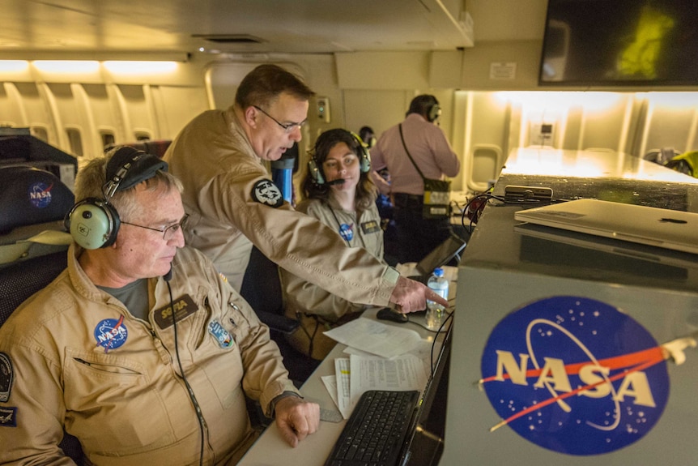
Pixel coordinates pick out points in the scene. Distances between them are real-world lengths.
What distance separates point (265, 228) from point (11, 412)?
78 centimetres

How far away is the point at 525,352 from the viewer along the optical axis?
60 cm

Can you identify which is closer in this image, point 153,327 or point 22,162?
point 153,327

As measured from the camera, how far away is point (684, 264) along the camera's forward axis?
0.59 metres

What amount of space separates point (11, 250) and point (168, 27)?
220cm

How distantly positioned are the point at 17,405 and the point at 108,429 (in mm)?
213

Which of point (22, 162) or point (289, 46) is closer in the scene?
point (22, 162)

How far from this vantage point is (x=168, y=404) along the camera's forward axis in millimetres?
1243

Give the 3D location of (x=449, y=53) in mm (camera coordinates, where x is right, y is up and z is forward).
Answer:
(882, 1565, 4000)

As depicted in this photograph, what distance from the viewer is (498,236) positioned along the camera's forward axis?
72 cm

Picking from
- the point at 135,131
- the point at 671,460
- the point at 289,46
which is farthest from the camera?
the point at 135,131

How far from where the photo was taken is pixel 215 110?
1860 mm

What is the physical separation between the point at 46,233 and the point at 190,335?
20.7 inches

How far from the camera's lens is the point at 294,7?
2170mm

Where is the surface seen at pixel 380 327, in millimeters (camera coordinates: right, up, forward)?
(120, -361, 1756)

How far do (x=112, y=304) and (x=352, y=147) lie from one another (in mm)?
1389

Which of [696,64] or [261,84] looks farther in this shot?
[696,64]

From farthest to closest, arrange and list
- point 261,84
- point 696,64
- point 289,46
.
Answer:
point 289,46, point 696,64, point 261,84

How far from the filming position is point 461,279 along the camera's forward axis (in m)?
0.59

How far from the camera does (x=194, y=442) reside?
129 centimetres

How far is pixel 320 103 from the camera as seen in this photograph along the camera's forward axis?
15.6 feet

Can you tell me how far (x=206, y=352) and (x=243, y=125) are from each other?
2.93ft

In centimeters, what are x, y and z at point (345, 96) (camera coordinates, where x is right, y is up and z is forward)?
(-4, 139, 468)
